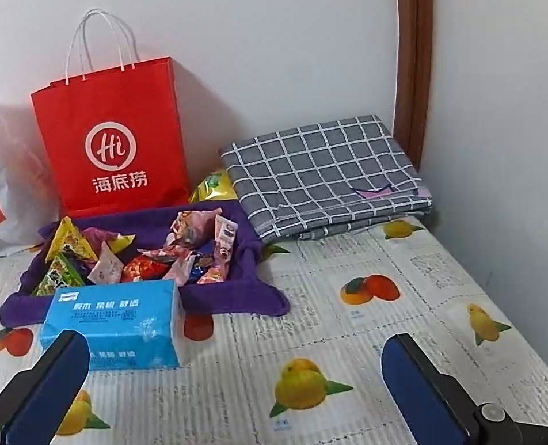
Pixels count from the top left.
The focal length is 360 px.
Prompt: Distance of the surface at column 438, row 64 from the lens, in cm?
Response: It's about 60.1 centimeters away.

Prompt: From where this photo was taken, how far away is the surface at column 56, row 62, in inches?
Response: About 19.5 inches from the camera.

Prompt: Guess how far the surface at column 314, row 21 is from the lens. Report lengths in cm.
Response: Roughly 58.7 centimeters from the viewpoint.

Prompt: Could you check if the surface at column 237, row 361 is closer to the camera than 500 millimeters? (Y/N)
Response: Y

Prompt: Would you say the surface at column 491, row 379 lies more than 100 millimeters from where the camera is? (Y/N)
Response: Y

